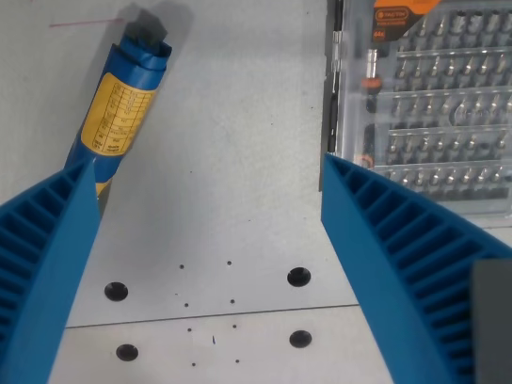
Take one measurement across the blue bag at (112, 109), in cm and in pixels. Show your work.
Physical span ~ 3.2 cm
Edges: (92, 101), (141, 122)
Apparent span = sqrt((141 - 92)**2 + (122 - 101)**2) = 53 px
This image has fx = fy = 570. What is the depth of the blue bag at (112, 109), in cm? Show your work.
Distance from the camera = focal length * physical span / apparent span = 570 * 3.2 / 53 = 34.4 cm
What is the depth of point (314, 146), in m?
0.390
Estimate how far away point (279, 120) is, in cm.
38.1
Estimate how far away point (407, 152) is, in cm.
37.9
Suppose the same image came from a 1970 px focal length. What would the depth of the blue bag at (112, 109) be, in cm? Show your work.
Distance from the camera = focal length * physical span / apparent span = 1970 * 3.2 / 53 = 118.9 cm
